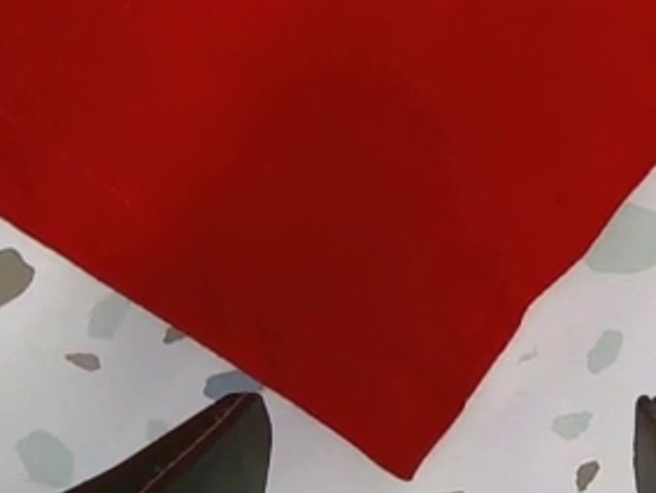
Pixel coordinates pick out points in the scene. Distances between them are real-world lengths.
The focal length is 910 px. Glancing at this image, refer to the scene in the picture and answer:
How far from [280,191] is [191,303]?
31 mm

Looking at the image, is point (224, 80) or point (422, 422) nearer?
point (224, 80)

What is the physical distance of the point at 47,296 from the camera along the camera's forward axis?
20.3 centimetres

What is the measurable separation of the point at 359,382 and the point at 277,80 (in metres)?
0.069

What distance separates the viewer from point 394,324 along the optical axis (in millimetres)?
202

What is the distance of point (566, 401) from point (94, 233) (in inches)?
4.34

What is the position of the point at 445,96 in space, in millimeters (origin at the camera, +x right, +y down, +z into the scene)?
(24, -31, 184)

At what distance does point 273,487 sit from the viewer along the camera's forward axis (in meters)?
0.218

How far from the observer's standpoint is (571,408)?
0.208 metres

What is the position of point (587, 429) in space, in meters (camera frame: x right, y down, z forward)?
(0.062, 0.044, 0.210)

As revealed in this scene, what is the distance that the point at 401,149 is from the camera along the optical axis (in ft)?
0.618

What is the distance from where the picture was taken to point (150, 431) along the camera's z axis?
8.39 inches

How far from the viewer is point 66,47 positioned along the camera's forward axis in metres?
0.185

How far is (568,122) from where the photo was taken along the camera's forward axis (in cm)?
18.5

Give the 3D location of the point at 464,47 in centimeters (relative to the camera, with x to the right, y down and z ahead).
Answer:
(2.7, -4.0, 18.1)

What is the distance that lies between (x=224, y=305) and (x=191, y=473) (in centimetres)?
9.0

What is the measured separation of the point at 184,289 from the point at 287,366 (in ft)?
0.091

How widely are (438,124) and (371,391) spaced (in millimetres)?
63

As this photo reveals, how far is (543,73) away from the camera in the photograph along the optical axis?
182 mm

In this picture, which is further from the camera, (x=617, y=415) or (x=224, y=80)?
(x=617, y=415)
